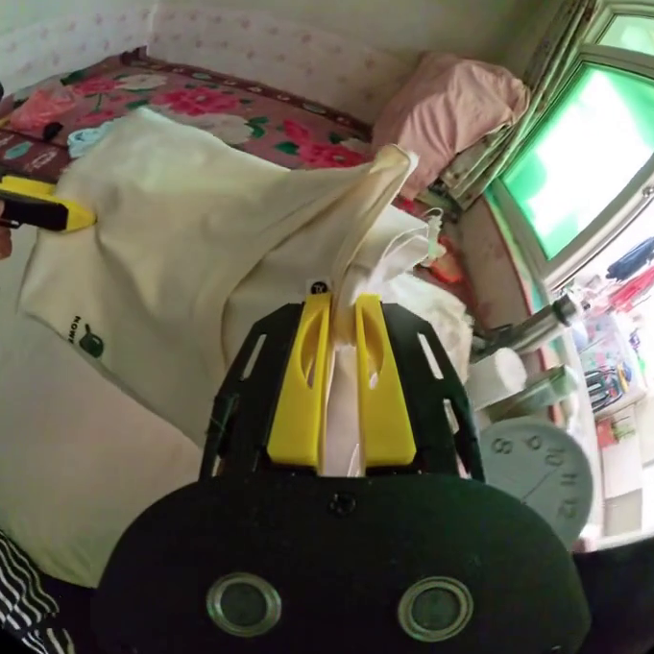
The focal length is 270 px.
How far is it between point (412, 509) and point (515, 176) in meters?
1.886

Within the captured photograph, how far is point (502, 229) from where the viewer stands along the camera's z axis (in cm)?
100.5

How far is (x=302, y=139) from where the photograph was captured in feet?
4.119

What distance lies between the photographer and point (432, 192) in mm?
1323

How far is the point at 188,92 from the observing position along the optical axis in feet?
3.923

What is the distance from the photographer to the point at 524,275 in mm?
848

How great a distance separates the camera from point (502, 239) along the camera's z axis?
3.159ft

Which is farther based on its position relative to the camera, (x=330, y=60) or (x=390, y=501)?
(x=330, y=60)

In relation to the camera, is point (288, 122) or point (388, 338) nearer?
point (388, 338)

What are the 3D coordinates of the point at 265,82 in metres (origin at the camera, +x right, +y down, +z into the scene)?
(-0.542, -2.000, 1.630)

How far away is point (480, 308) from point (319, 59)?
2174 mm

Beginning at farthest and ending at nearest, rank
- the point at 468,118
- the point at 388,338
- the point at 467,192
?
the point at 467,192 → the point at 468,118 → the point at 388,338

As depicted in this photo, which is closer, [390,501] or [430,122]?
[390,501]

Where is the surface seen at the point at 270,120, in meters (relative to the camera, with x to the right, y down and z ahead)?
(-0.346, -1.184, 1.264)

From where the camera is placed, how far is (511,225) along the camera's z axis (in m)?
1.074

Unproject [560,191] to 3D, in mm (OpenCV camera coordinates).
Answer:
(1275, -705, 1007)

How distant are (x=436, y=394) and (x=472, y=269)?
48.40 inches

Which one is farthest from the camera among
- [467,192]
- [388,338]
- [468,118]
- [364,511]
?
[467,192]

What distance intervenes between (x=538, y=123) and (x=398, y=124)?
100.3 cm

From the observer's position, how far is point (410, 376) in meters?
0.079

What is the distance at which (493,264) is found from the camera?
0.981m
